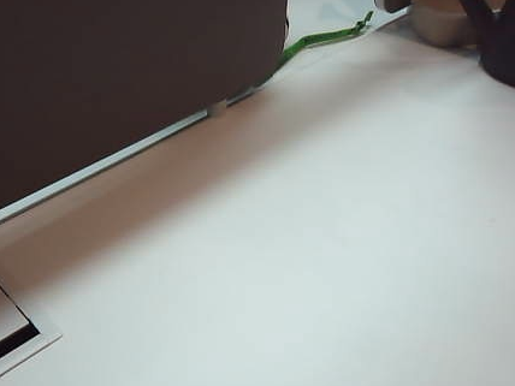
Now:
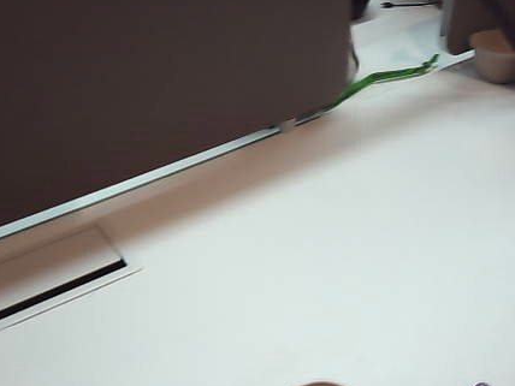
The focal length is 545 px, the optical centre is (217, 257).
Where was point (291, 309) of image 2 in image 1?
[276, 379]
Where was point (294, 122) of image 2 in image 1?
[225, 102]
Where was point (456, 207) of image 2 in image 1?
[437, 211]
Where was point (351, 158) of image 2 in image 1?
[303, 149]
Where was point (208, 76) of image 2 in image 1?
[123, 54]
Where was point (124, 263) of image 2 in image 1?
[34, 331]
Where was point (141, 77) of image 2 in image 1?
[31, 62]
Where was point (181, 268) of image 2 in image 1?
[117, 328]
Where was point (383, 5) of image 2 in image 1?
out of view
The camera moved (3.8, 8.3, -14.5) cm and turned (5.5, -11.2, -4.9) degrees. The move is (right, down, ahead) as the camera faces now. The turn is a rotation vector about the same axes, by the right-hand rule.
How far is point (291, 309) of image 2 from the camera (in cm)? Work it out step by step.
Match in image 1: (276, 379)
Lens distortion: small
Without the rotation = (276, 379) rotated by (-5.5, 11.2, 4.9) degrees = (377, 451)
Parallax in y = 451 - 309 = 142 px
Pixels from centre = 451 - 257 = 194 px
Depth = (focal length · move down - pixels from centre · move ahead) / parallax = (545 · 8.3 - 194 · (-14.5)) / 142 = (4523.5 - (-2813)) / 142 = 7336.5 / 142 = 51.7 cm
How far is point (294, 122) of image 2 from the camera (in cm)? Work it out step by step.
Match in image 1: (225, 102)
Lens distortion: small
Without the rotation = (225, 102) rotated by (-5.5, 11.2, 4.9) degrees = (343, 160)
Parallax in x = 343 - 294 = 49 px
Pixels from centre = 343 - 217 = 126 px
Depth = (focal length · move right - pixels from centre · move ahead) / parallax = (545 · 3.8 - 126 · (-14.5)) / 49 = (2071 - (-1827)) / 49 = 3898 / 49 = 79.6 cm
